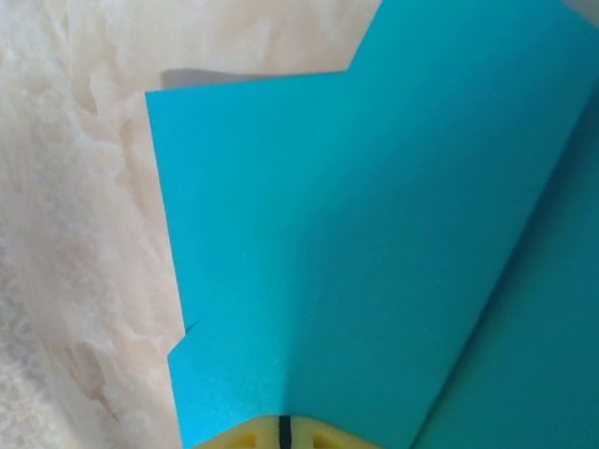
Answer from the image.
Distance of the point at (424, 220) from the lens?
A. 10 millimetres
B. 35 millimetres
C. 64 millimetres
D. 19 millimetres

C

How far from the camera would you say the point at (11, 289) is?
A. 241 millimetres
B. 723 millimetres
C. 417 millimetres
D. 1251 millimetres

A

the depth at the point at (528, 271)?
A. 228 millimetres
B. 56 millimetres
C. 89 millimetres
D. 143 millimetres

B

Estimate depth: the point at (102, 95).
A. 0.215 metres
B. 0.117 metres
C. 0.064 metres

B

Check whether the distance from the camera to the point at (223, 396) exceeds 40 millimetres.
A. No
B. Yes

B

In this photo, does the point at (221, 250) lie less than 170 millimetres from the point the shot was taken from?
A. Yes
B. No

A

